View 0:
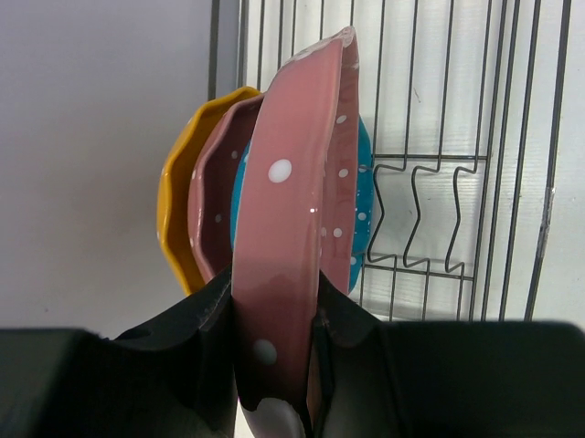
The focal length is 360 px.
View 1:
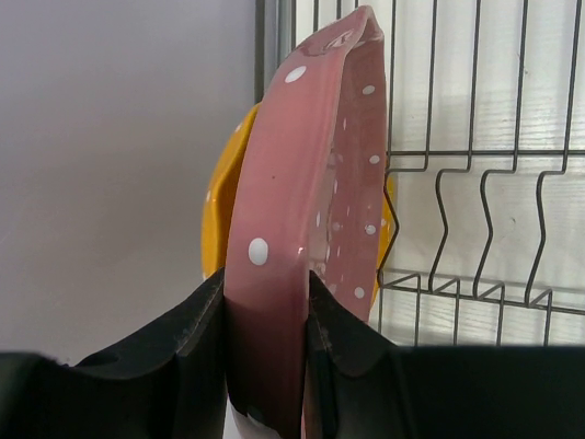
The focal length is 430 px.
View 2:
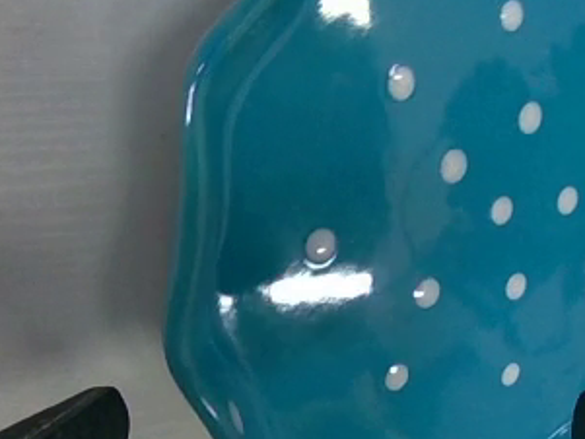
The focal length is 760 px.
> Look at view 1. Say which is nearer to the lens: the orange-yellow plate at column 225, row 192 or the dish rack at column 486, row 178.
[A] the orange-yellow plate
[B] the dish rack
A
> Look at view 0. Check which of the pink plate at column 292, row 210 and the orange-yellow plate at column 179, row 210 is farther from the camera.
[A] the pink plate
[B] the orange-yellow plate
B
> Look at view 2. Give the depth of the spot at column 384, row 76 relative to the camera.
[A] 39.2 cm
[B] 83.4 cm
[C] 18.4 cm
C
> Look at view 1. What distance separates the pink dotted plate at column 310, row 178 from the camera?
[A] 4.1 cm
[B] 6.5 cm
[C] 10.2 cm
C
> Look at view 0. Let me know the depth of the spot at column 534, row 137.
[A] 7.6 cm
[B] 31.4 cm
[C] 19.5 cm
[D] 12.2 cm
B
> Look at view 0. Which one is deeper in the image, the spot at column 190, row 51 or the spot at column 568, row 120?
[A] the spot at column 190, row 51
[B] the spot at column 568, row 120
A
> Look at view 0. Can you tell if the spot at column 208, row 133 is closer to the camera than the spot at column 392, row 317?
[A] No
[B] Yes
B
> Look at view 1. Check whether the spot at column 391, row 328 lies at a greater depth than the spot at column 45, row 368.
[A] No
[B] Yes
B
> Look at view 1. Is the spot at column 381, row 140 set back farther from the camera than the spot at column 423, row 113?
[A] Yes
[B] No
B
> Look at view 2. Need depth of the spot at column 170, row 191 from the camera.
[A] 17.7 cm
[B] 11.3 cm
A
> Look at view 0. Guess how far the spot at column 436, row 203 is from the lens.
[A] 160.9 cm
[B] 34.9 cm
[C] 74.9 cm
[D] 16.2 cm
B
